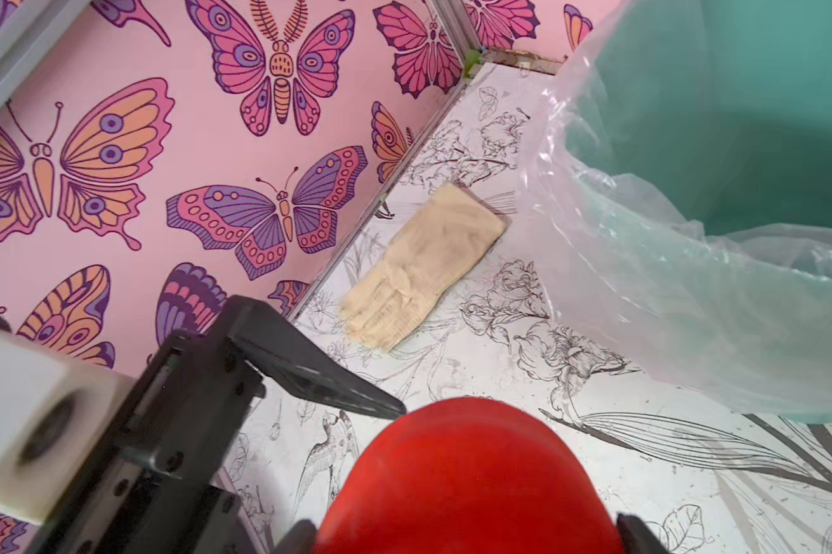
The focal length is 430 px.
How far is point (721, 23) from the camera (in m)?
0.279
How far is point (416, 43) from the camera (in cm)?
69.3
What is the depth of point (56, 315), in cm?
52.3
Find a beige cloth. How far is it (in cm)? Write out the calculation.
Pixel: (453, 227)
Edge pixels: (352, 339), (478, 202)
Apparent span = √((478 - 352)² + (339 - 202)²) = 186 px
Physical span ≈ 24.3 cm
Distance = focal length · physical span / apparent span = 430 · 24.3 / 186 = 56.2 cm
